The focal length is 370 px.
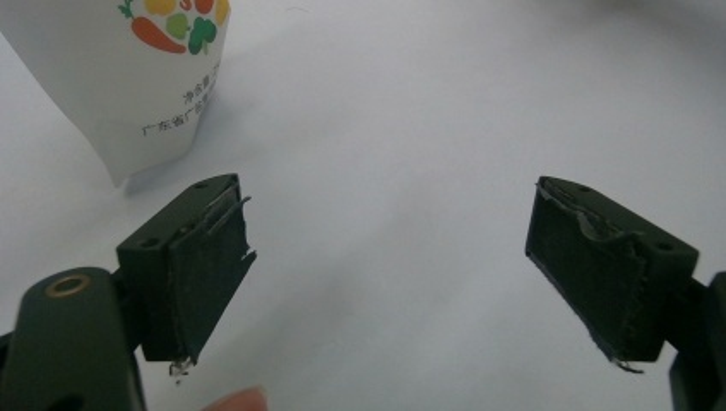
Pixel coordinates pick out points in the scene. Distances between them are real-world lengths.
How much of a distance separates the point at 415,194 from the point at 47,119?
0.179 meters

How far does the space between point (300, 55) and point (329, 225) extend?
11.2cm

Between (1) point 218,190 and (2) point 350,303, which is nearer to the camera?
(1) point 218,190

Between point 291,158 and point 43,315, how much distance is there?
0.411 ft

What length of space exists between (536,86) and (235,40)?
183mm

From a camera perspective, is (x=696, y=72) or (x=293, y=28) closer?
(x=293, y=28)

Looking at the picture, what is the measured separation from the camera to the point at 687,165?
0.206 m

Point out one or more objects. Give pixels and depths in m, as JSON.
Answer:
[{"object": "carton", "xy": [136, 77], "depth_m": 0.133}]

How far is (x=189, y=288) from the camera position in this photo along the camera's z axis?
7.6 cm

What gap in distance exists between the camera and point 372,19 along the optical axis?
0.241 meters

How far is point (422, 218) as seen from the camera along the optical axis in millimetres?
170

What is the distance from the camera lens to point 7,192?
15.5 centimetres

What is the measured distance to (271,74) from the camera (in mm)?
206

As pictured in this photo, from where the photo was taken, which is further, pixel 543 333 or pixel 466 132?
pixel 466 132

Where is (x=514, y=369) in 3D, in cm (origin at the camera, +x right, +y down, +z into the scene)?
(5.8, 6.2, 14.1)

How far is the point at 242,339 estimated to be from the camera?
0.447ft

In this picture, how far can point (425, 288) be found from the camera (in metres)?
0.153

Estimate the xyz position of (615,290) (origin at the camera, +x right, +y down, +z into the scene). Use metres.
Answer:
(0.050, 0.017, 0.074)
